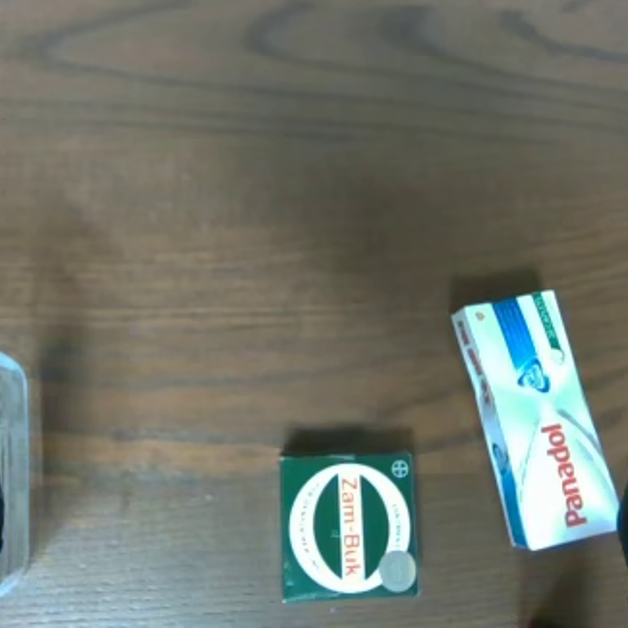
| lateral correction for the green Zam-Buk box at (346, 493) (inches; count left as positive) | -0.6 |
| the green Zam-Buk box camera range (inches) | 11.4 |
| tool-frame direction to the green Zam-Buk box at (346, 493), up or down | down |
